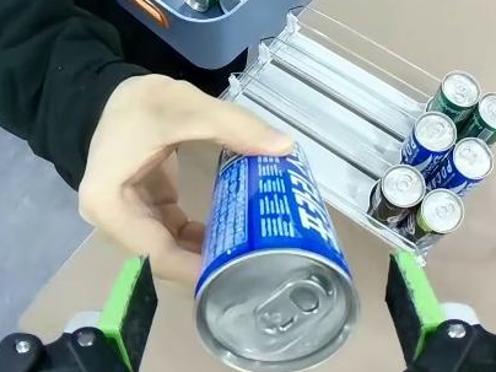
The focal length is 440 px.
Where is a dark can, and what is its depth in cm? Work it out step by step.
Pixel: (399, 189)
Edges: (378, 181), (413, 208)
Size in pixels = sqrt((413 - 378)**2 + (208 - 181)**2) = 44 px
True size ~ 5.1 cm
Depth = focal length * true size / size in pixels = 440 * 5.1 / 44 = 51.0 cm
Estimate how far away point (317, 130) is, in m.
0.653
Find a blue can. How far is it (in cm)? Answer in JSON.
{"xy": [468, 165], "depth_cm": 47.4}
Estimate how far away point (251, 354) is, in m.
0.153
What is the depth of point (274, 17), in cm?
45.7
